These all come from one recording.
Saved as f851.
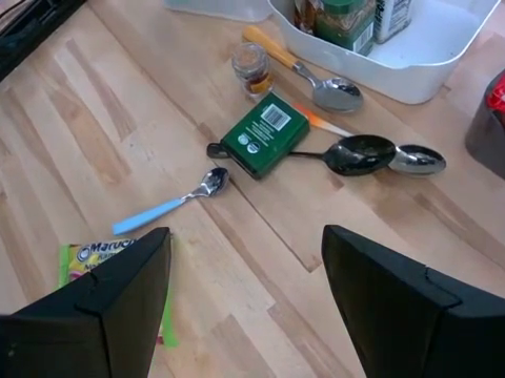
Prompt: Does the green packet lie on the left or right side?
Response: Left

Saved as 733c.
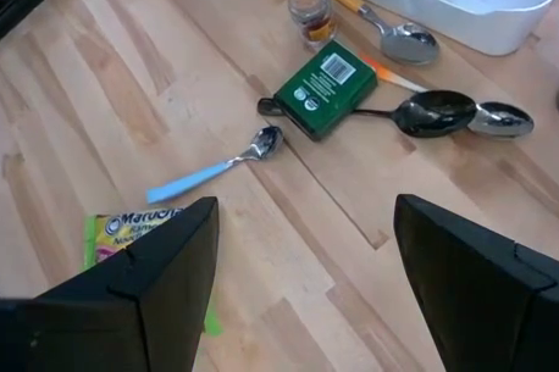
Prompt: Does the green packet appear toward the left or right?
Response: Left

